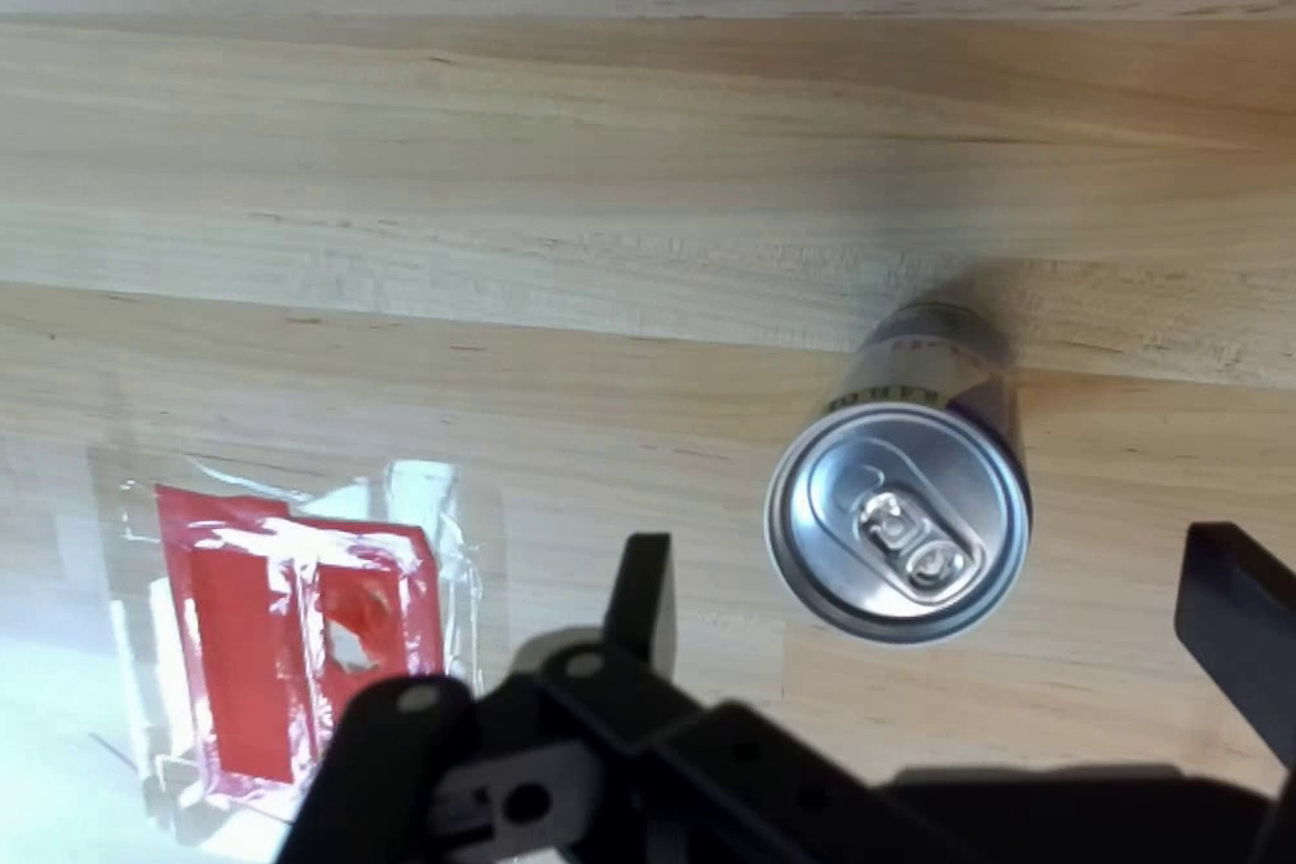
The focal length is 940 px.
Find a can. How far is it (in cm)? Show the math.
Pixel: (898, 521)
Edges: (823, 411), (1024, 555)
Apparent span = sqrt((1024 - 823)^2 + (555 - 411)^2) = 247 px
True span: about 4.8 cm
Distance from the camera = focal length * true span / apparent span = 940 * 4.8 / 247 = 18.3 cm
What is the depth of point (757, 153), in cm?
30.4
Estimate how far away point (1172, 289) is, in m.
0.28
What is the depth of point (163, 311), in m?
0.38
